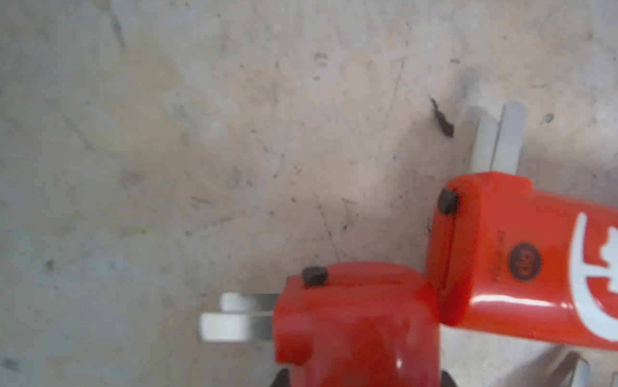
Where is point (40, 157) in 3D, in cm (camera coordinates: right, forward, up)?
(-5.9, 8.2, 0.7)

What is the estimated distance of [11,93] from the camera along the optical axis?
80mm

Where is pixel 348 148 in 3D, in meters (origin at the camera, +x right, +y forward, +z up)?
(0.011, 0.085, 0.011)

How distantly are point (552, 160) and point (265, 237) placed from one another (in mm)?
87

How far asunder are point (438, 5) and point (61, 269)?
0.112 metres

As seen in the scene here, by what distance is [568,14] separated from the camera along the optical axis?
3.25 inches

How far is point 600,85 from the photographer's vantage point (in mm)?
86

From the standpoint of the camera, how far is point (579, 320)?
6.4 cm

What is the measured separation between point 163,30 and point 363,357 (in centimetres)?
8.0

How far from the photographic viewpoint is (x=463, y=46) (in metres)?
0.083

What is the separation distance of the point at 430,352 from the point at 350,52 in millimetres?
68

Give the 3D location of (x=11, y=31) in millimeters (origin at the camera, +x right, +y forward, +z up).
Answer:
(-61, 78, 32)

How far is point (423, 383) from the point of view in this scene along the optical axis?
0.065m

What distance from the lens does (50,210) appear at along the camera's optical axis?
3.30 inches

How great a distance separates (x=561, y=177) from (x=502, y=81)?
0.034 m

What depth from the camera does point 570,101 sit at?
0.086 m

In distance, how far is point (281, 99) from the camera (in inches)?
3.25

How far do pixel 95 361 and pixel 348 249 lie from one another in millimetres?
69
